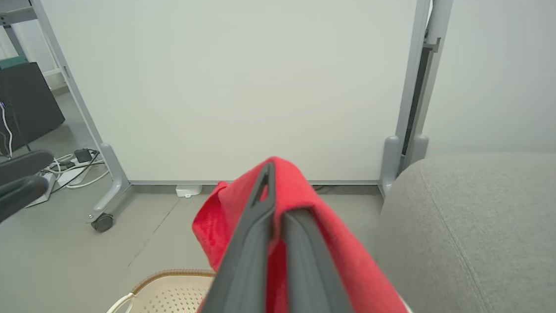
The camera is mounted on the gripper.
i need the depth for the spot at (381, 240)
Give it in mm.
483 mm
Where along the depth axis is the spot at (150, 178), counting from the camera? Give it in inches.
35.5 in
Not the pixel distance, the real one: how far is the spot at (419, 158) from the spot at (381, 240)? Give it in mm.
369 mm
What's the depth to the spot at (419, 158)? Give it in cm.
72.8 cm
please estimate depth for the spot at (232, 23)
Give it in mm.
598 mm
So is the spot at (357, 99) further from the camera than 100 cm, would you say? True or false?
false
